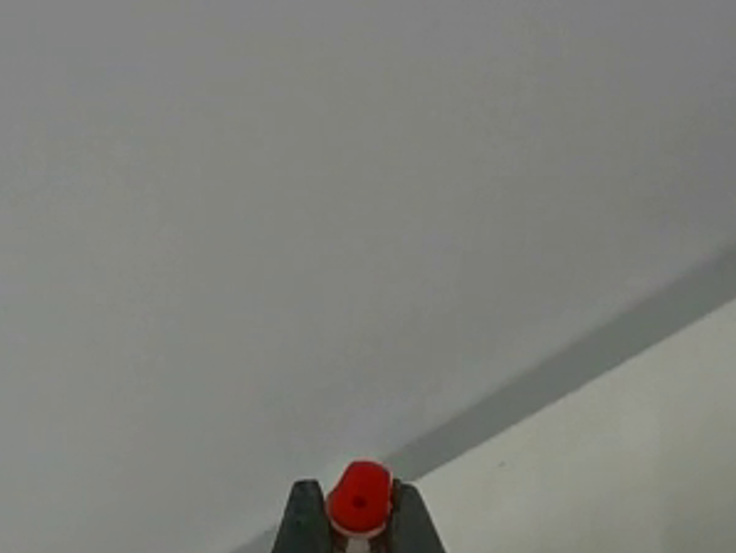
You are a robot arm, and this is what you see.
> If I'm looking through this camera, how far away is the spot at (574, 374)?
Around 25.5 cm
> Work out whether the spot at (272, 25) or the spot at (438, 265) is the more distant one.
The spot at (438, 265)
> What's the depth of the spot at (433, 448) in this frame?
Around 29.1 cm
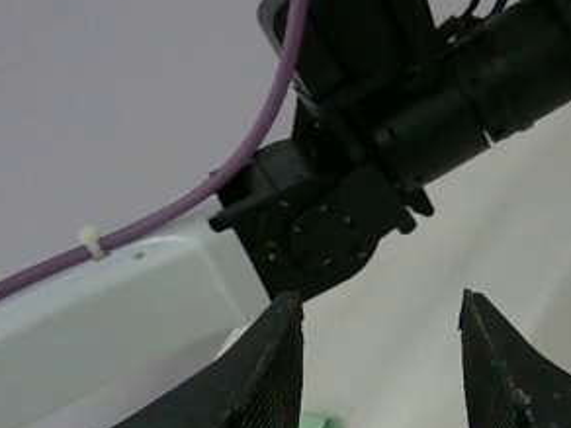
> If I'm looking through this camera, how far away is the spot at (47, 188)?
Around 76.6 cm
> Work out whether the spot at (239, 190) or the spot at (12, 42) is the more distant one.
The spot at (12, 42)
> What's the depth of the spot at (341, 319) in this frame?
Around 65.0 cm
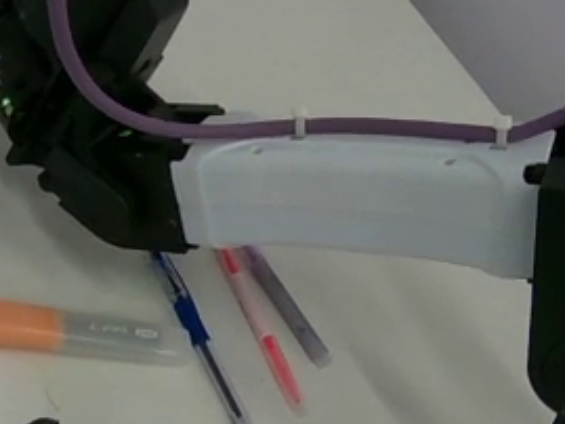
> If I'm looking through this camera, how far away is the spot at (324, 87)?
Around 73.6 cm
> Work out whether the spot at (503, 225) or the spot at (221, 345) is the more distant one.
The spot at (221, 345)
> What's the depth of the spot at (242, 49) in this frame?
Around 71.4 cm
